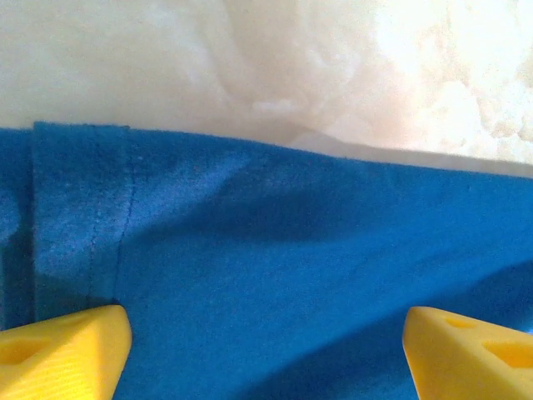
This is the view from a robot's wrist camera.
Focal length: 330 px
Quick one: fingertip distance to the blue cloth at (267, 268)? Tell me briefly.
18 mm away.
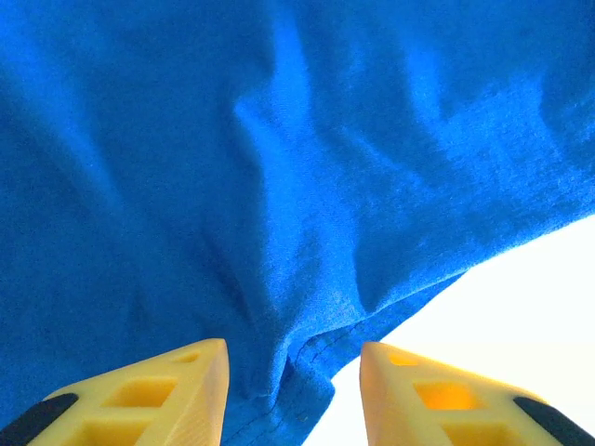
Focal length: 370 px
Quick one: fingertip distance to the blue cloth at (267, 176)? Tell me briefly.
75 mm away.
